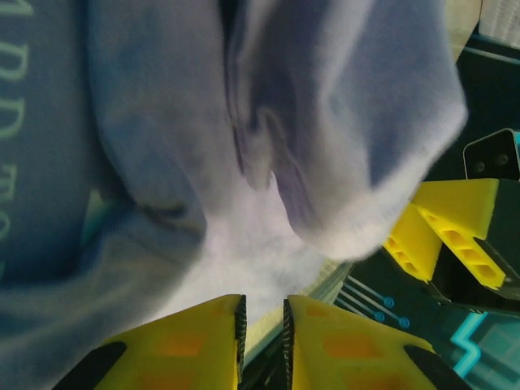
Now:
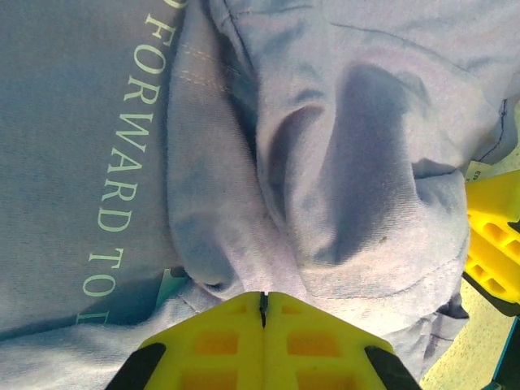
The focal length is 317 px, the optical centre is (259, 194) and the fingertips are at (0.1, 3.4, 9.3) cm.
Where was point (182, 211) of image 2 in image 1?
[121, 103]
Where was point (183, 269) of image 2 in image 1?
[124, 190]
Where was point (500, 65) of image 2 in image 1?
out of view
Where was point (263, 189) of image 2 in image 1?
[232, 76]
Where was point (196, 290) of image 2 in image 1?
[144, 219]
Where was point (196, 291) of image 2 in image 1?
[144, 220]
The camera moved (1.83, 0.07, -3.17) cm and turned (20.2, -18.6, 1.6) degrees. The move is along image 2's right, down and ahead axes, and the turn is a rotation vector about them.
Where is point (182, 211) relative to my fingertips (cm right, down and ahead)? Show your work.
Match in image 1: (121, 103)
Lens distortion: small
Corrected for the turn = (121, 103) rotated by (-20.2, 18.6, -1.6) degrees = (234, 223)
Parallax in x = 234 − 182 = 52 px
Pixels from centre = 234 − 259 = -25 px
Depth = (focal length × move right − pixels from centre × move ahead) ÷ parallax = (317 × 1.83 − (-25) × (-3.17)) ÷ 52 = (580.11 − 79.25) ÷ 52 = 500.86 ÷ 52 = 9.6 cm
Right of the camera = (x − centre x) × depth ÷ focal length = (182 − 259) × 9.6 ÷ 317 = -2.3 cm
Down from the camera = (y − centre y) × depth ÷ focal length = (211 − 194) × 9.6 ÷ 317 = 0.5 cm
Offset = (right, down, depth) − fingertips = (-2.3, 0.5, 9.6) − (0.1, 3.4, 9.3) = (-2.4, -2.9, 0.3) cm
Between the fingers? no
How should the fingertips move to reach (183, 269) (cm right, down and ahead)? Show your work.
Match in image 1: (124, 190)
Lens distortion: small
Corrected for the turn = (124, 190) rotated by (-20.2, 18.6, -1.6) degrees = (232, 305)
Parallax in x = 232 − 183 = 49 px
Pixels from centre = 232 − 259 = -27 px
Depth = (focal length × move right − pixels from centre × move ahead) ÷ parallax = (317 × 1.83 − (-27) × (-3.17)) ÷ 49 = (580.11 − 85.59) ÷ 49 = 494.52 ÷ 49 = 10.1 cm
Right of the camera = (x − centre x) × depth ÷ focal length = (183 − 259) × 10.1 ÷ 317 = -2.4 cm
Down from the camera = (y − centre y) × depth ÷ focal length = (269 − 194) × 10.1 ÷ 317 = 2.4 cm
Offset = (right, down, depth) − fingertips = (-2.4, 2.4, 10.1) − (0.1, 3.4, 9.3) = (-2.5, -1.0, 0.8) cm
Between the fingers? maybe
